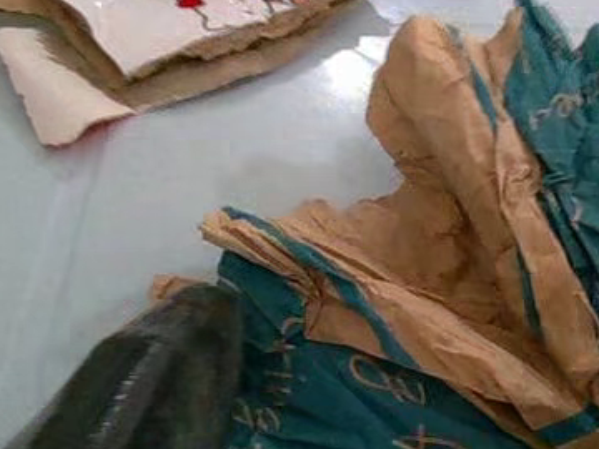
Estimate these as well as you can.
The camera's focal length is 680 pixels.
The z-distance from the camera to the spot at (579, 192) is 10.1 centimeters.
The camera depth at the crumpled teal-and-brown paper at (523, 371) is 9.2 centimeters.
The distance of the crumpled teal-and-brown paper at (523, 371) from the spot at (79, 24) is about 12.4 centimeters.
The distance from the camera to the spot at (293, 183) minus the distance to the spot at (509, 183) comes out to 3.7 centimeters.
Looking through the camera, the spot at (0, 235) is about 12.3 centimeters away.
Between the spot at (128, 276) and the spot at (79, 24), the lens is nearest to the spot at (128, 276).
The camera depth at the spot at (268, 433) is 10.0 centimeters.
